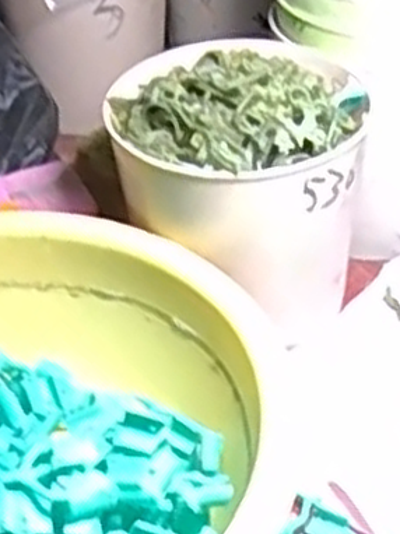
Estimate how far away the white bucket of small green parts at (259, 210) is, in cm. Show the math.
Endpoints: (284, 43), (286, 345)
Physical size: about 13.9 cm
Size in pixels = sqrt((286 - 284)^2 + (345 - 43)^2) = 302 px
Focal length: about 980 px
Distance = focal length * physical size / size in pixels = 980 * 13.9 / 302 = 45.1 cm
